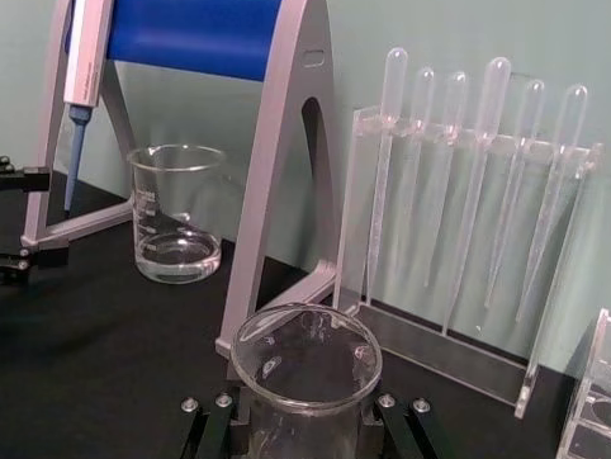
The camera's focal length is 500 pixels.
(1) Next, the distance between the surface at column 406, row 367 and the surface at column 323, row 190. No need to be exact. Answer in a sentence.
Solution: The estimated distance from the surface at column 323, row 190 to the surface at column 406, row 367 is 0.16 metres.
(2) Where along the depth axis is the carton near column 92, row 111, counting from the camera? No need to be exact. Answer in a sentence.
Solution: I can't see the carton here.
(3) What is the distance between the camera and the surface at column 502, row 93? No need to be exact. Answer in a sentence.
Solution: The distance from the camera to the surface at column 502, row 93 comes out to 0.31 metres.
